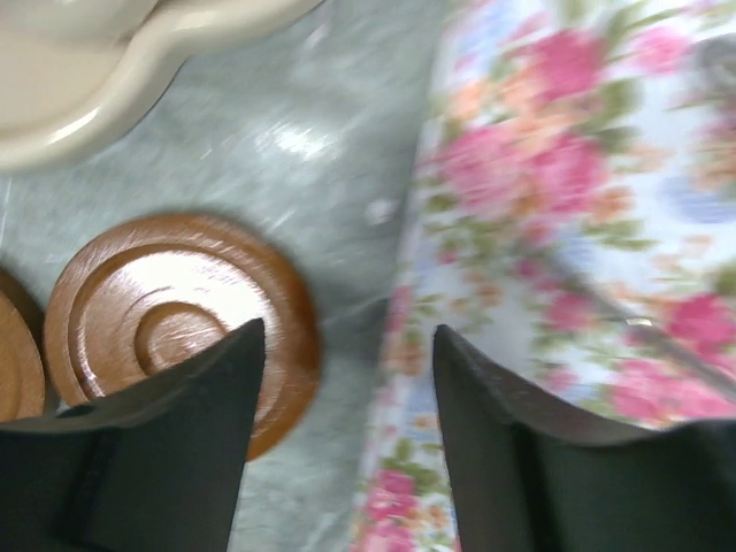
distance from camera to the spot at 332,531? Answer in millimeters.
=> Roughly 210 millimeters.
distance from camera to the spot at 484,169? Answer in millimeters.
=> Roughly 174 millimeters.
distance from camera to the spot at 580,251? Answer in millimeters.
=> Roughly 181 millimeters.
distance from camera to the spot at 683,202? Answer in millimeters.
=> Roughly 177 millimeters.
distance from camera to the spot at 469,524? Answer in millimeters.
=> Roughly 93 millimeters.
distance from camera to the spot at 537,144? Answer in millimeters.
=> Roughly 172 millimeters.
How far is the spot at 537,144 from the spot at 683,202? Answer in millimeters.
=> Roughly 64 millimeters.
camera to the spot at 361,185 distance pls
Answer in millimeters.
=> Roughly 177 millimeters.
